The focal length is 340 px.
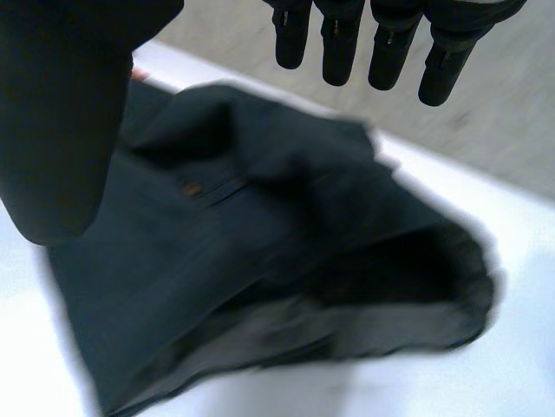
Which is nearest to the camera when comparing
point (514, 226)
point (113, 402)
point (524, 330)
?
point (113, 402)

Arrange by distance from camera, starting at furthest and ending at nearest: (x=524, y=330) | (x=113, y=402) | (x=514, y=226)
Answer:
(x=514, y=226), (x=524, y=330), (x=113, y=402)

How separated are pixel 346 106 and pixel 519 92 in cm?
27.7

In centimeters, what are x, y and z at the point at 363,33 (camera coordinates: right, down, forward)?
(15.7, -30.1, 59.5)

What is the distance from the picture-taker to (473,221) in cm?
43.5

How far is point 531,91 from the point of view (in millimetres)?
505

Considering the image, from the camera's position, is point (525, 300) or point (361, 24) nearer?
point (525, 300)

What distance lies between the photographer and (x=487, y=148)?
56.3 cm

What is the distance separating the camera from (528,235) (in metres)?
0.423

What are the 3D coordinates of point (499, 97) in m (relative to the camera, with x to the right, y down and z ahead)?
(0.350, -0.168, 0.528)

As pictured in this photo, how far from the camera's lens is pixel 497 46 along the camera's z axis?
1.659 ft

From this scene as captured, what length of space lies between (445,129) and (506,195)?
151 millimetres

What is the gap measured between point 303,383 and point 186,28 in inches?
31.24

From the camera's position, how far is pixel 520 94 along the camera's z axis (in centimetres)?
51.2

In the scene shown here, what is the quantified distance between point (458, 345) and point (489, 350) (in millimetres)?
29

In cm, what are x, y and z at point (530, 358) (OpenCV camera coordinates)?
(21.4, 12.7, 28.3)

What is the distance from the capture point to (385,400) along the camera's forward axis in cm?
23.8

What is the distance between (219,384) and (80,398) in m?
0.086

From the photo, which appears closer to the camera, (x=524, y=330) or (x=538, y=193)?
(x=524, y=330)

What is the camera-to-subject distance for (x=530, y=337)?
29.9 centimetres

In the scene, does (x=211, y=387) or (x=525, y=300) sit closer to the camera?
(x=211, y=387)

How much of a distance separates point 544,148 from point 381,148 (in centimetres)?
24.4

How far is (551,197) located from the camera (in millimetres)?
536
